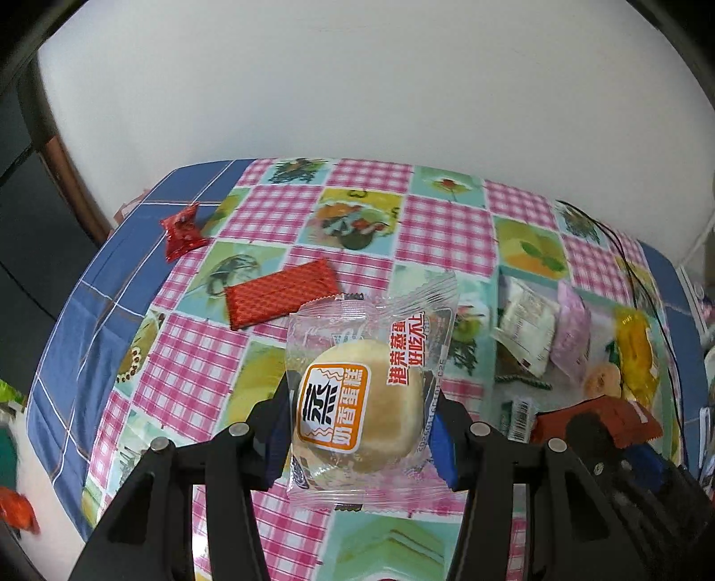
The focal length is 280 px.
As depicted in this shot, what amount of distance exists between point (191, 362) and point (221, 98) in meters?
0.515

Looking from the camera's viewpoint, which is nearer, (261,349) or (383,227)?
(261,349)

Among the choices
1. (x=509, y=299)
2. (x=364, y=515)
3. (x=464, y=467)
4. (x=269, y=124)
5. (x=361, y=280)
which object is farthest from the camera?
(x=269, y=124)

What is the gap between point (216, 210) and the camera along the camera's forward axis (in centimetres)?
38.3

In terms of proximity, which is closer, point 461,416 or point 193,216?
point 461,416

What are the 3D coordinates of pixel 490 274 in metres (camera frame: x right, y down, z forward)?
(0.154, -0.037, 0.288)

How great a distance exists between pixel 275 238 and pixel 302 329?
25.0cm

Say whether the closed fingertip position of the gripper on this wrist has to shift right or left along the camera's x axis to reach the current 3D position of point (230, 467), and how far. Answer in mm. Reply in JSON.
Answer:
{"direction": "left", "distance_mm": 34}

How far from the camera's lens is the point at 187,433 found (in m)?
0.206

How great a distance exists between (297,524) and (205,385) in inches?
6.17

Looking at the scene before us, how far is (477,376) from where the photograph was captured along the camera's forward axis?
230 millimetres

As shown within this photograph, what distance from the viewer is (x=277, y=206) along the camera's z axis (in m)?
0.368

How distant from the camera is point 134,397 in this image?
22.3 centimetres

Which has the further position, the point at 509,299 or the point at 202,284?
the point at 202,284

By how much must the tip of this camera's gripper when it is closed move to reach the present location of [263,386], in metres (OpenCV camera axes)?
(-0.085, 0.038, 0.104)

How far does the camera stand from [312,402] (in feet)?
0.292

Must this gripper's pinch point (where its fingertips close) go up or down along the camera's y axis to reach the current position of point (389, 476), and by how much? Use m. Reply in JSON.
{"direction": "down", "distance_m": 0.028}

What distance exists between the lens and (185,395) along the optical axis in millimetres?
228

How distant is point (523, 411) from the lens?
18.2 centimetres

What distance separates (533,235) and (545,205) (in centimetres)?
9.9

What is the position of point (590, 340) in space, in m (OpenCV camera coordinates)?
(0.243, 0.034, 0.206)

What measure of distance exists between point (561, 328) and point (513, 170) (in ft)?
0.994

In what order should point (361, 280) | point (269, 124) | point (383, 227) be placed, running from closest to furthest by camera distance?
point (361, 280) → point (383, 227) → point (269, 124)

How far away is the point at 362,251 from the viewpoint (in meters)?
0.313

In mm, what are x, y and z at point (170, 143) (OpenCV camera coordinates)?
(-478, -421, 492)

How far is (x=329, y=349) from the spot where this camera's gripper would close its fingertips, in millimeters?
37

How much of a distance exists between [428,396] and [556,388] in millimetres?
217
